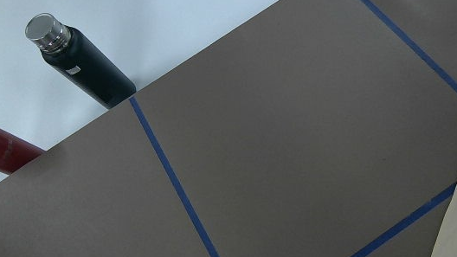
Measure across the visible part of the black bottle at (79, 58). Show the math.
Actual size ≈ 6.8 cm
Edges: (64, 74), (93, 45)
Size in pixels = √((93 - 64)² + (74 - 45)²) = 41 px
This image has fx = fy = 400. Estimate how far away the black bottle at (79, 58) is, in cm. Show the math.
Depth = focal length × actual size / size in pixels = 400 × 6.8 / 41 = 66.3 cm
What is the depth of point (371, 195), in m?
0.525
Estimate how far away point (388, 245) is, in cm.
49.7
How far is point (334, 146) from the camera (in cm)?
56.1
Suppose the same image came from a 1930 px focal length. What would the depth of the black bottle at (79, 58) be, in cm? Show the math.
Depth = focal length × actual size / size in pixels = 1930 × 6.8 / 41 = 320.1 cm
